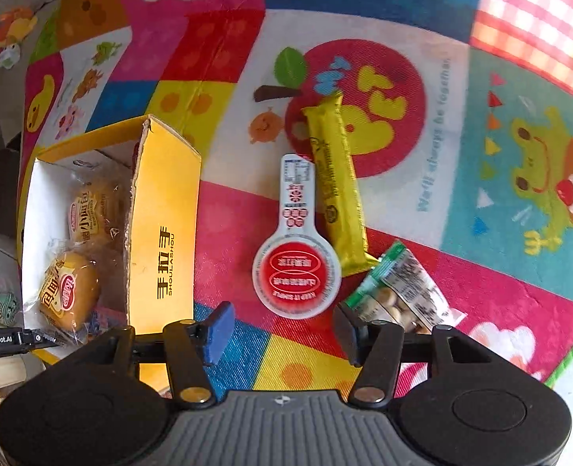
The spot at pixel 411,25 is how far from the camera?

20.1 centimetres

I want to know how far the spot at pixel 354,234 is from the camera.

18.2 centimetres

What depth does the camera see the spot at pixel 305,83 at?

22.3 centimetres

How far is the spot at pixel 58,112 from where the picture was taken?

32.1 centimetres

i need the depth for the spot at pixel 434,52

19.9 centimetres

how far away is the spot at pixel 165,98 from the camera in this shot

25.7 centimetres

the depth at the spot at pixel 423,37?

20.1 centimetres

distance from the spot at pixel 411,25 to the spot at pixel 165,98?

24.5 centimetres

